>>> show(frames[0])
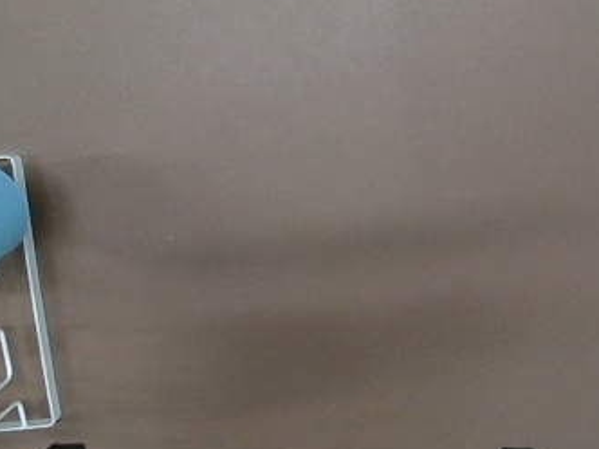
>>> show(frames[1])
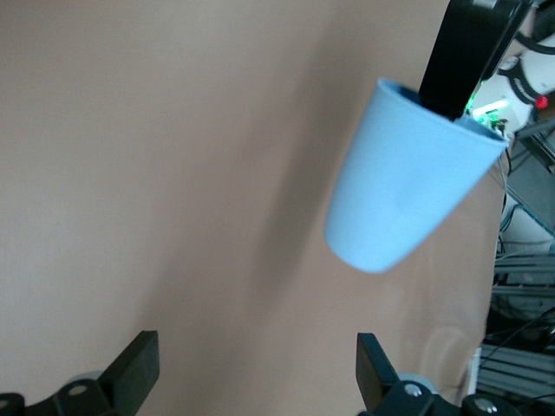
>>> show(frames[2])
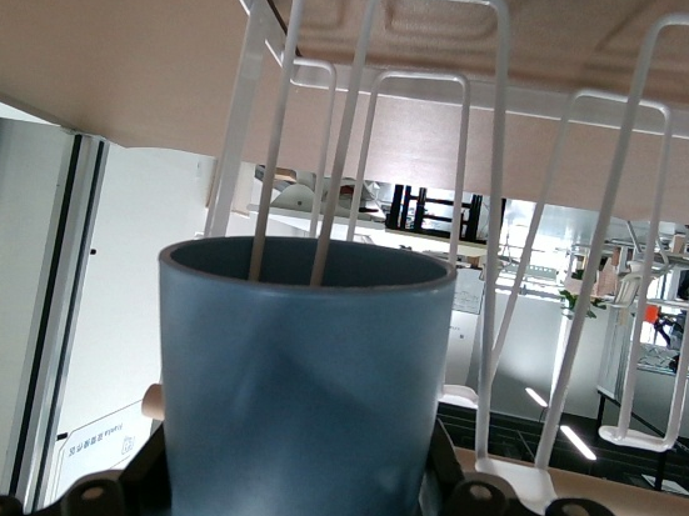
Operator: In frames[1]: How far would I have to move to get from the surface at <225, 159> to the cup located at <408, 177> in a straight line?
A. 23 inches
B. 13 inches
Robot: B
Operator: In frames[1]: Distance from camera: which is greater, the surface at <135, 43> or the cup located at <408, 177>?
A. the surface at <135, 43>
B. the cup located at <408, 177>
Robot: A
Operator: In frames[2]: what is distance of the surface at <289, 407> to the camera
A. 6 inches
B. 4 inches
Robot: B
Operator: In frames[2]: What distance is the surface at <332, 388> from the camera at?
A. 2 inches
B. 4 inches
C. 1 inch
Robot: B
